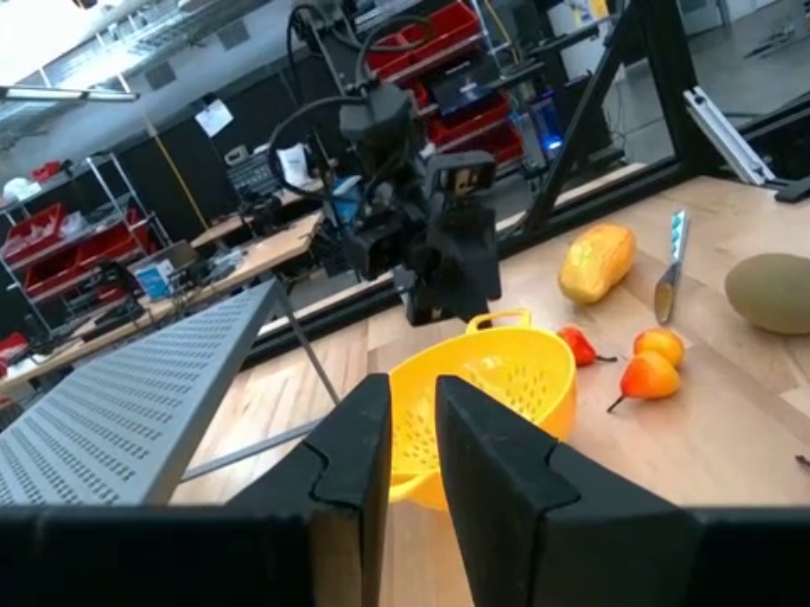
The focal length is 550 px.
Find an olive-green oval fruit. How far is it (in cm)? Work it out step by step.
Pixel: (787, 294)
Opposite edges: (786, 255), (786, 334)
Size in pixels = 334 - 255 = 79 px
Physical size ≈ 5.4 cm
Distance from the camera = focal length × physical size / size in pixels = 550 × 5.4 / 79 = 37.6 cm
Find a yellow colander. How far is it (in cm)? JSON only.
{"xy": [513, 359], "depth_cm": 38.9}
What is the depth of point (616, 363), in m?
0.42
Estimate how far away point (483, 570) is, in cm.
7.8
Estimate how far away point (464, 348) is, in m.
0.41
